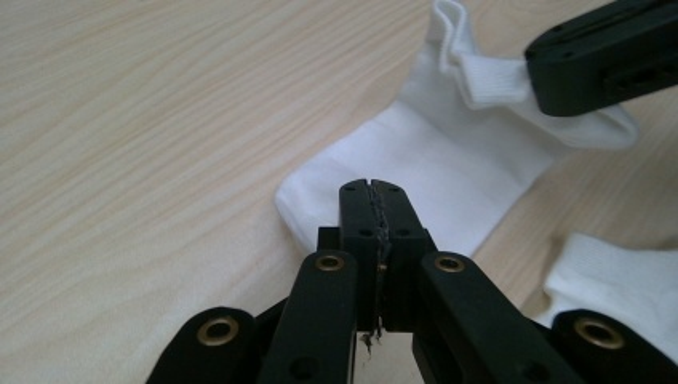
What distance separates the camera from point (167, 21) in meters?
0.226

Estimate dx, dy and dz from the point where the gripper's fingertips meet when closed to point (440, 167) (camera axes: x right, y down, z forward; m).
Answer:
(0.035, -0.019, 0.040)

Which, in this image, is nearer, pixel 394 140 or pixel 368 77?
pixel 394 140

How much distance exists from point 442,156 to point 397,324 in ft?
0.315

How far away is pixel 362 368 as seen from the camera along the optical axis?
0.124 meters

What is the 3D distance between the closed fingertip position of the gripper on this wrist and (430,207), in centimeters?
4.5

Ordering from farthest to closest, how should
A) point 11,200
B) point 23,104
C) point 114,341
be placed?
point 23,104 → point 11,200 → point 114,341

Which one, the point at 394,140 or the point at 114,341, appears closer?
the point at 114,341

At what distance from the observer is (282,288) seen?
0.460 feet

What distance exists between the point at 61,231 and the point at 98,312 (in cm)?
4.4

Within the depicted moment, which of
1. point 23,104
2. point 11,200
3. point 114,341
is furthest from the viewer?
point 23,104

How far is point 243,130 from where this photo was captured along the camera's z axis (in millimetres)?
181

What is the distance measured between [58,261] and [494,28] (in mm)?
278

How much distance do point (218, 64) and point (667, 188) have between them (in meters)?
0.250

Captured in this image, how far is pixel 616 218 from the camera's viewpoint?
0.531ft

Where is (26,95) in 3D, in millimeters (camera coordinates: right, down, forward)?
(-171, -53, 189)

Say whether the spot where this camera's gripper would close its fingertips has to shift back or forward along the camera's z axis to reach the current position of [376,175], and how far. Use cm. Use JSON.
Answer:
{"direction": "forward", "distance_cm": 4.9}

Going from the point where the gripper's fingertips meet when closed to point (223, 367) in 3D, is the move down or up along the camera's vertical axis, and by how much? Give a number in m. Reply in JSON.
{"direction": "down", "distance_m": 0.017}

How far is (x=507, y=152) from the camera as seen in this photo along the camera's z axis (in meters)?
0.160

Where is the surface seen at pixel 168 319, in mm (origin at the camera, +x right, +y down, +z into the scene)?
(-66, 49, 133)

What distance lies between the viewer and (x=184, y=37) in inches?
8.59

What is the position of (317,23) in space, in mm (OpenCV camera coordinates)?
(-15, -113, 231)

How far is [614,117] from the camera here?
107mm

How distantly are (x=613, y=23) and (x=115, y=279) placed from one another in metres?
0.198

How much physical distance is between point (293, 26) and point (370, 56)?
0.057m

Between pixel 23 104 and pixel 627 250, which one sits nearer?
pixel 627 250

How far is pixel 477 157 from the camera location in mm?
158
